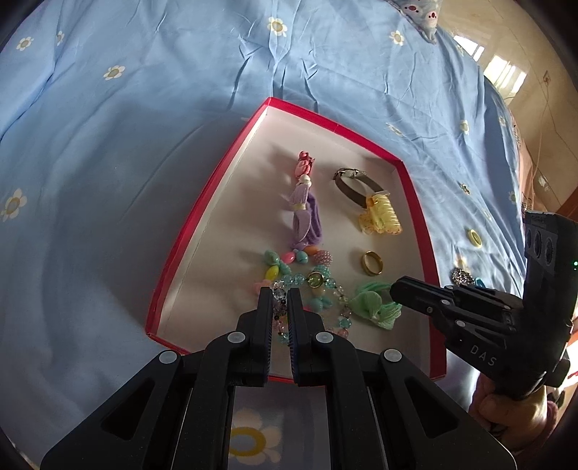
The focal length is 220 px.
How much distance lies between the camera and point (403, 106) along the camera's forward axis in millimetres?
405

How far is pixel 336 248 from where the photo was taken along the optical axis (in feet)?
0.592

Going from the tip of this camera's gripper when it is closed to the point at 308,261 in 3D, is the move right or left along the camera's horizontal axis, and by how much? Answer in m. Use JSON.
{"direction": "right", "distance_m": 0.022}

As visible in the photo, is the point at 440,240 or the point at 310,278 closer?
the point at 310,278

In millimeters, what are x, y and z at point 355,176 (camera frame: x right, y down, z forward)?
(90, -71, 243)

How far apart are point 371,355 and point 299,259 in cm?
9.4

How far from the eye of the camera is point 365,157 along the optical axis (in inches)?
11.06

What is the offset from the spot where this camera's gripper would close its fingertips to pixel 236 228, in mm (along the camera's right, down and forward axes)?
(-30, -41, 28)

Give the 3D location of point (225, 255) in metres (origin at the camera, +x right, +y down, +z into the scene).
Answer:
(-0.035, 0.012, 0.145)

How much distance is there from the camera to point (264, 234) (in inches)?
6.45

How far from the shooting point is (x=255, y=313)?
98 mm

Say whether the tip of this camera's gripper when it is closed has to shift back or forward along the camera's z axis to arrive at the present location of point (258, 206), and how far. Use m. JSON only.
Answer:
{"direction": "forward", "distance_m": 0.046}

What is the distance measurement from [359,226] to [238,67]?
35.2cm

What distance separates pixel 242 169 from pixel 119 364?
0.593 ft

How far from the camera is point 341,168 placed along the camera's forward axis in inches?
9.21

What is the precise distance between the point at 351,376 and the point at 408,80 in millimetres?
626

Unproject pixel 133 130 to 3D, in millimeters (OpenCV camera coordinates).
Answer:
(-167, -124, 196)

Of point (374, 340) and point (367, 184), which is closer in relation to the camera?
point (374, 340)

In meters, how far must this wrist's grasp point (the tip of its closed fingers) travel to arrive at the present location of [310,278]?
0.030

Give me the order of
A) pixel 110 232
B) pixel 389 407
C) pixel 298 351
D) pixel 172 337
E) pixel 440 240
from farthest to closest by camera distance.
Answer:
pixel 440 240 > pixel 110 232 > pixel 172 337 > pixel 298 351 > pixel 389 407

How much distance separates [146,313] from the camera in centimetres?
11.0

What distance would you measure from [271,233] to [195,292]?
7.1cm

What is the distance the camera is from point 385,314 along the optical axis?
0.145 metres

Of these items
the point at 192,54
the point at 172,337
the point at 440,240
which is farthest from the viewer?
the point at 192,54

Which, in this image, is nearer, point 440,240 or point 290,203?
point 290,203

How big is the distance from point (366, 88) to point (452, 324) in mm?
490

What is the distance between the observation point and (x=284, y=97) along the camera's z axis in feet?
1.056
